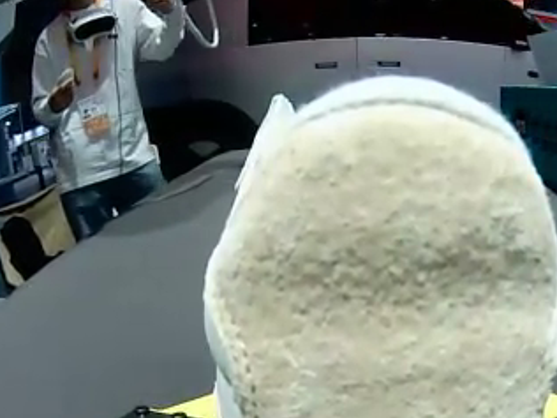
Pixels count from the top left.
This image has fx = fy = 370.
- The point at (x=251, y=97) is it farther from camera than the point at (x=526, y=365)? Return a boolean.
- true
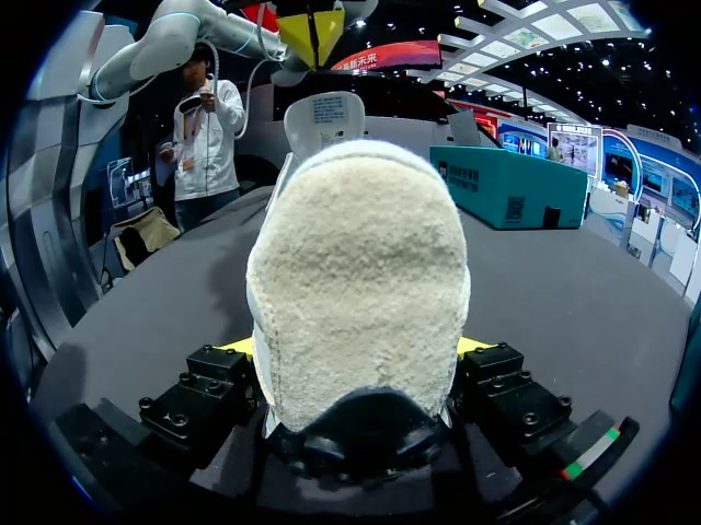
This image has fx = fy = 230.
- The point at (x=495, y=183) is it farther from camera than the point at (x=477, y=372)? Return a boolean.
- true
